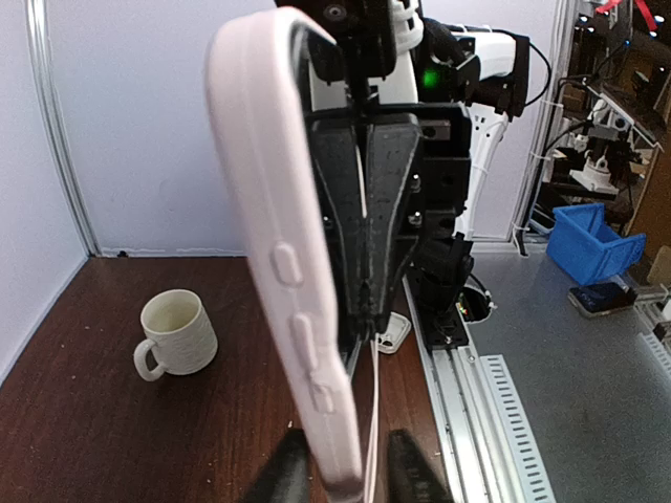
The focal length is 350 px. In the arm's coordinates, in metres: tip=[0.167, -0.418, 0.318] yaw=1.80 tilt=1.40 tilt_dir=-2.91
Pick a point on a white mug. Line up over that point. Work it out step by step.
White mug: pixel (180, 340)
Going straight down, the gripper lands: below the picture
Error right in the picture ~ -0.219 m
Error up in the picture ~ 0.241 m
Picture right, in the arm's axes = (cos(yaw), sin(yaw)) = (cos(1.80), sin(1.80)) = (-0.227, 0.974)
Picture up, in the arm's axes = (-sin(yaw), cos(yaw)) = (-0.974, -0.227)
Move = error right * picture right + error up * picture up = -0.219 * (-0.227, 0.974) + 0.241 * (-0.974, -0.227) = (-0.185, -0.268) m
Target = tip + move = (0.167, -0.418) + (-0.185, -0.268) = (-0.018, -0.686) m
Distance to move = sqrt((-0.185)**2 + (-0.268)**2) = 0.326 m
Lined up before the move (within 0.02 m)? 0.326 >= 0.02, so no
